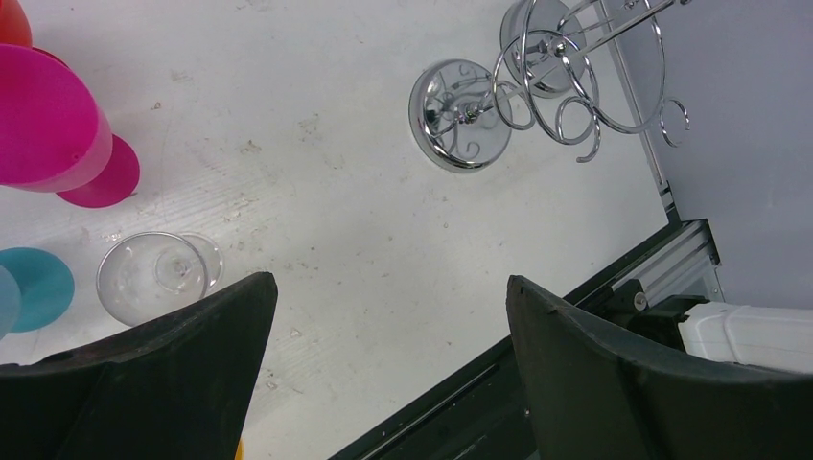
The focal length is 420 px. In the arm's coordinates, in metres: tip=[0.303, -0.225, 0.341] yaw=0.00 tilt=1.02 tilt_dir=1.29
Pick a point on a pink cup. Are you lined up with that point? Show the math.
Pink cup: at (63, 153)
Going straight down, the gripper lands at: (274, 270)
Offset right in the picture ≈ -0.145 m
Offset up in the picture ≈ 0.072 m
Picture right, in the arm's axes = (cos(yaw), sin(yaw)) = (cos(0.00), sin(0.00)) = (1.000, 0.000)
Picture up, in the arm's axes = (-sin(yaw), cos(yaw)) = (0.000, 1.000)
Move = offset right × picture right + offset up × picture up = -0.145 × (1.000, 0.000) + 0.072 × (0.000, 1.000) = (-0.145, 0.072) m
New position = tip + move = (0.303, -0.225) + (-0.145, 0.072) = (0.158, -0.153) m
Distance to move = √((-0.145)² + 0.072²) = 0.162 m
Lined up (within 0.02 m)? 0.162 ≥ 0.02, so no
